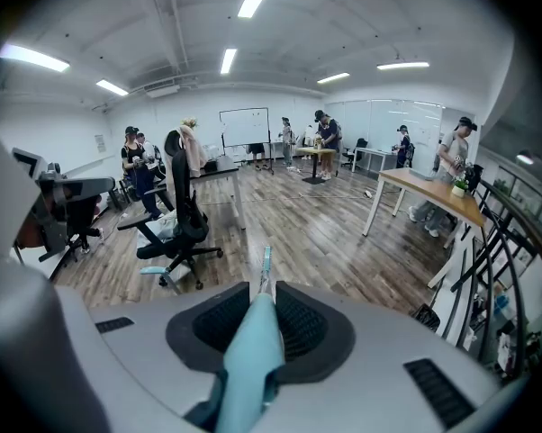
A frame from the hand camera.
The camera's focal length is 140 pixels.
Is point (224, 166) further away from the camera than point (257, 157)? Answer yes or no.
No.

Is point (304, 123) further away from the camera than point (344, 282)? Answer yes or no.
Yes.

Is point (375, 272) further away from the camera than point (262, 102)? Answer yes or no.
No.

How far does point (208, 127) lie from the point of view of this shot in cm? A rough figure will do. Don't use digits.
Three hundred eighty-six centimetres.

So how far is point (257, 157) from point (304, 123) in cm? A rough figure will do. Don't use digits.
Two hundred seventy-eight centimetres.

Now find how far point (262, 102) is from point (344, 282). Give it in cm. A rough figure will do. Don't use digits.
Five hundred seventy centimetres.

